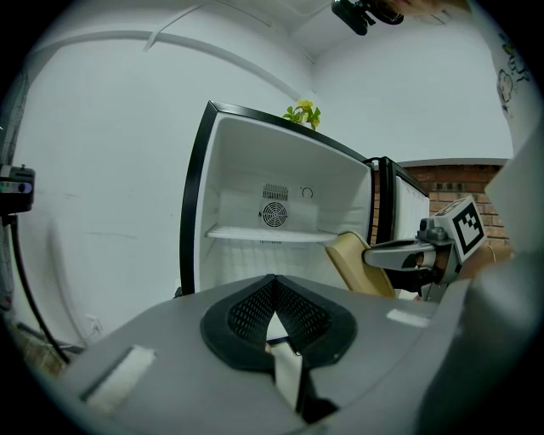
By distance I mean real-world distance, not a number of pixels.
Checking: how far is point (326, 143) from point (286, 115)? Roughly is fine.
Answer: 17 cm.
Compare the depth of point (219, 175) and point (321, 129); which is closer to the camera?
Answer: Point (219, 175).
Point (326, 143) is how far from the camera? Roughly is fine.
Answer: 23 cm.
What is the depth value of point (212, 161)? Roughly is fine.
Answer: 18 cm.
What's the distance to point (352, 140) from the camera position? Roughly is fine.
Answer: 73 cm.
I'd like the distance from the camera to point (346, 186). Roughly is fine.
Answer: 35 cm.
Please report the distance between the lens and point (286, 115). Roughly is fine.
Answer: 30 cm.
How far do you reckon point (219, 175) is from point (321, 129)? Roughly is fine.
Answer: 111 cm.
